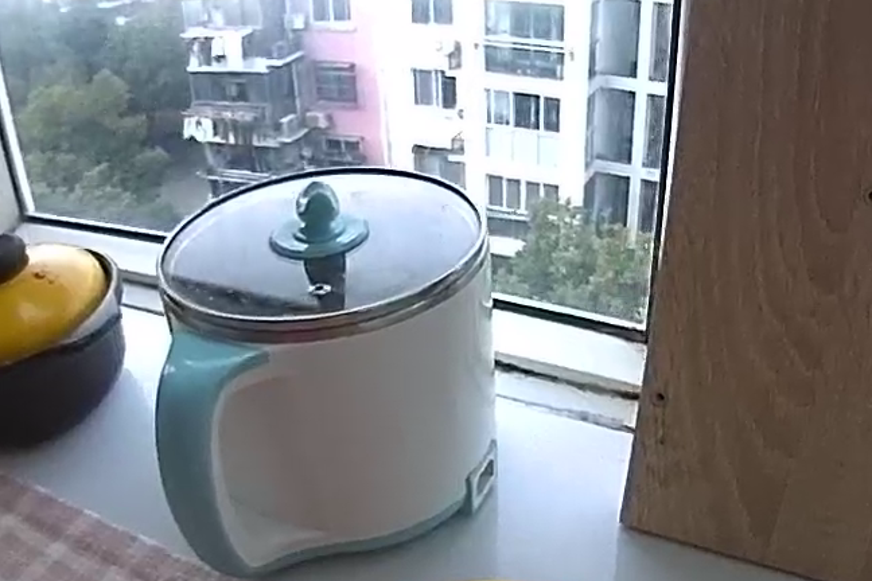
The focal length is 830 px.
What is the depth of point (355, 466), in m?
0.391
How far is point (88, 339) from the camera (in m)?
0.471
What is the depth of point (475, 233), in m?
0.399
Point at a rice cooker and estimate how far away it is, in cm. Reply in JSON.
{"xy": [329, 394], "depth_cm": 36.1}
